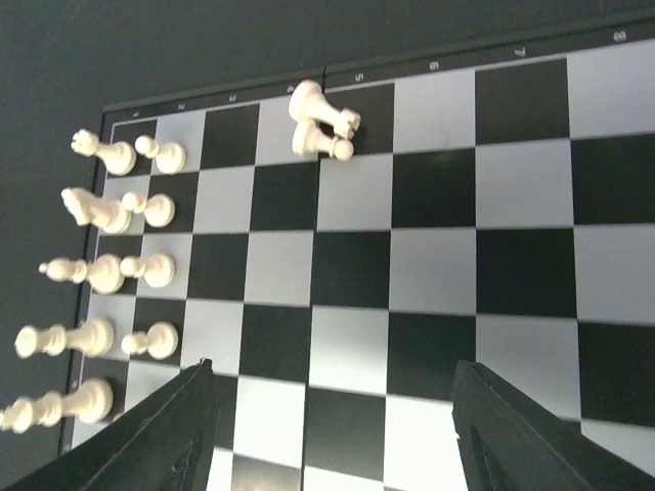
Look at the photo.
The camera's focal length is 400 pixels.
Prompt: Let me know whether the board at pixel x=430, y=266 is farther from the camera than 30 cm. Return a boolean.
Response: false

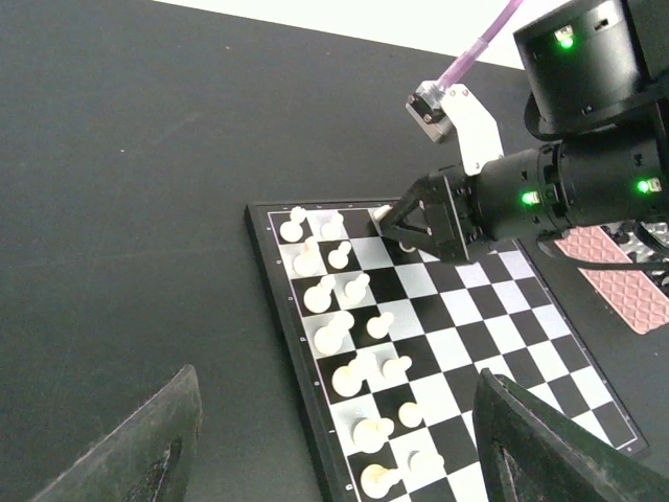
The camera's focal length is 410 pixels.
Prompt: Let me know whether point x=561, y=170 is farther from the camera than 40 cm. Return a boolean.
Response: false

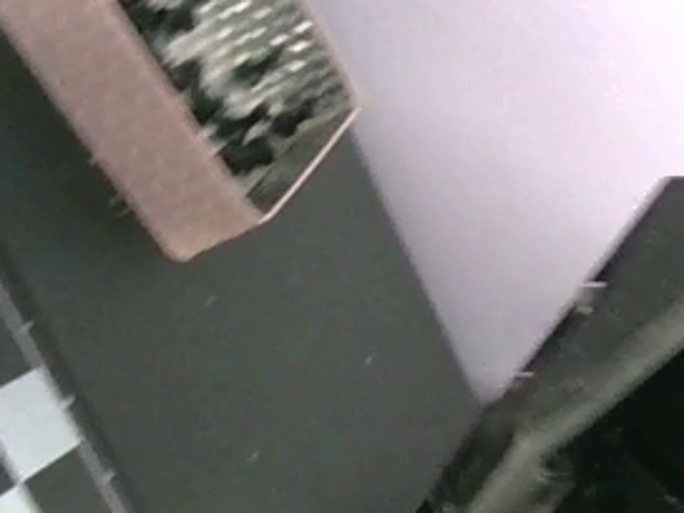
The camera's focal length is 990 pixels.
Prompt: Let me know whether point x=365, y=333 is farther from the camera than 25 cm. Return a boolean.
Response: true

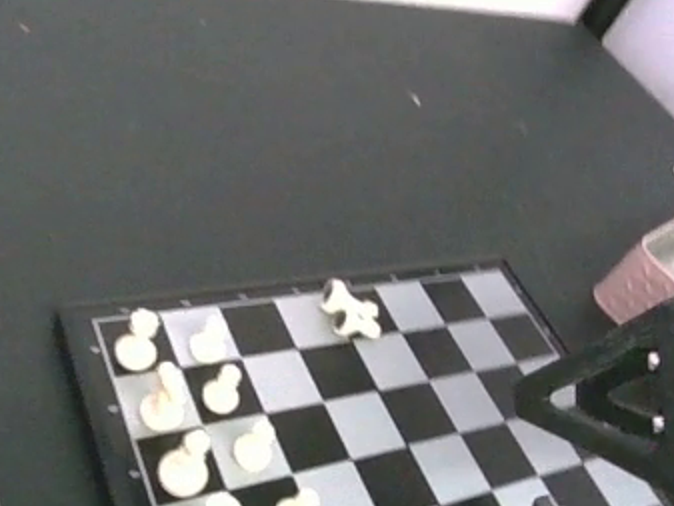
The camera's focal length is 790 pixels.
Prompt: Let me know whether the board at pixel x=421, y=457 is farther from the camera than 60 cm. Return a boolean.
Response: false

